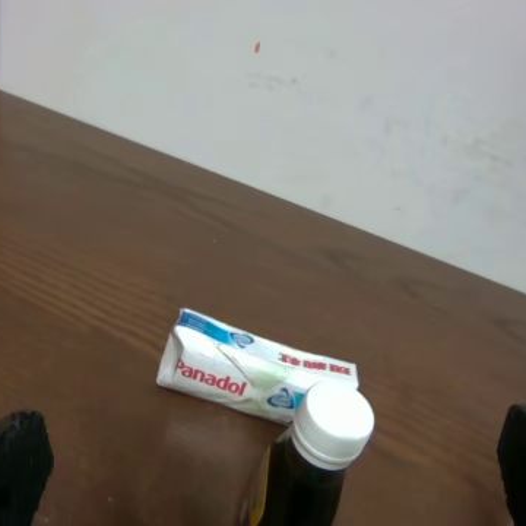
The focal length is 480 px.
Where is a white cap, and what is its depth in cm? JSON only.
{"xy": [333, 424], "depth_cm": 18.3}
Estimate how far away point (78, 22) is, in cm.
61.1
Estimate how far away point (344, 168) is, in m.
0.599
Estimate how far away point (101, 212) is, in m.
0.482
